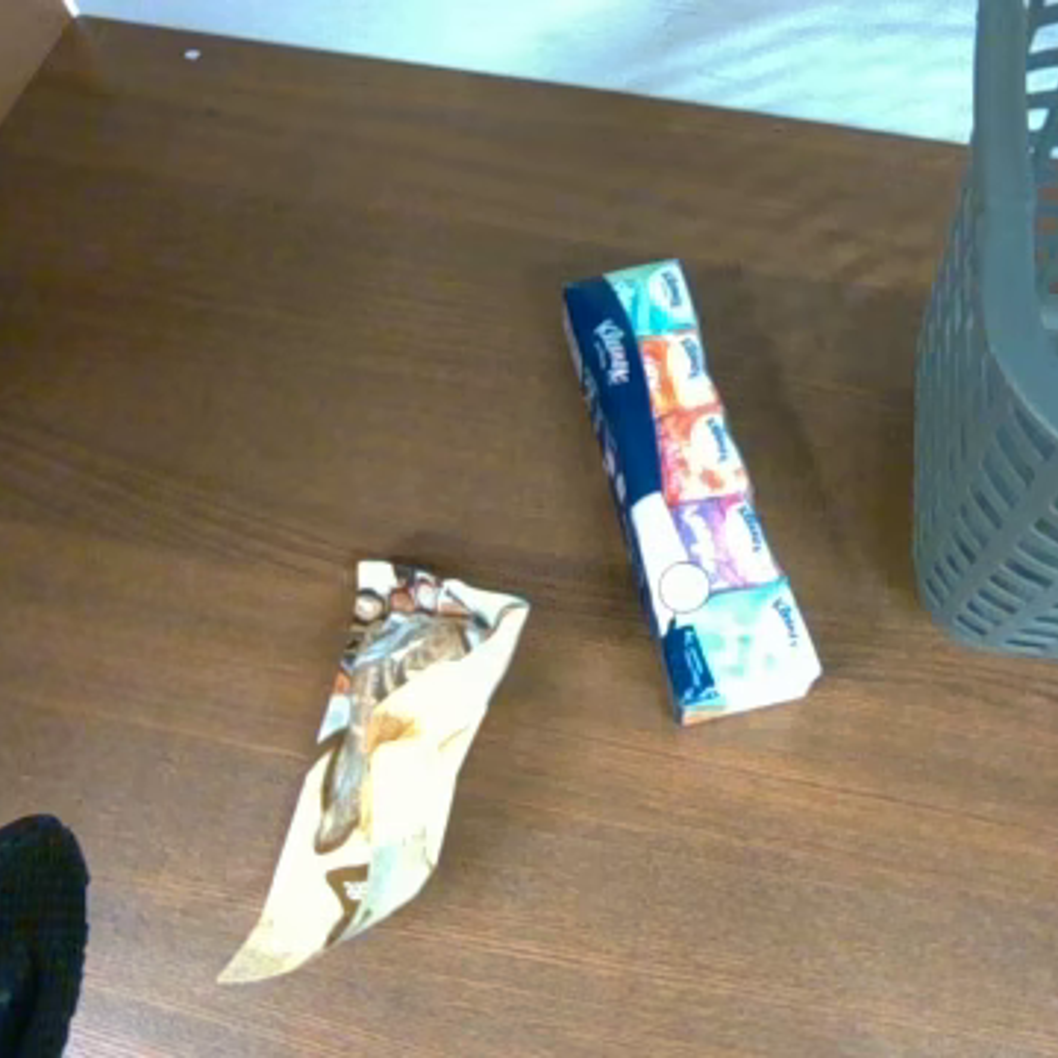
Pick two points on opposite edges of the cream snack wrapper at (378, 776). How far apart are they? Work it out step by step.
Actual span ≈ 18.1 cm
Endpoints: (319, 951), (446, 581)
Span in pixels = √((446 − 319)² + (951 − 581)²) = 391 px
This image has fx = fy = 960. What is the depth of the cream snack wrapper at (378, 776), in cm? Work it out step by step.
Depth = focal length × actual span / span in pixels = 960 × 18.1 / 391 = 44.4 cm
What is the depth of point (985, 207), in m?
0.311
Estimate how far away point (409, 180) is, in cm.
67.6
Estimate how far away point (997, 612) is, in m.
0.446
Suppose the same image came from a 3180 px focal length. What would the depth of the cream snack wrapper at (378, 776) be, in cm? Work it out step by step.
Depth = focal length × actual span / span in pixels = 3180 × 18.1 / 391 = 147.2 cm
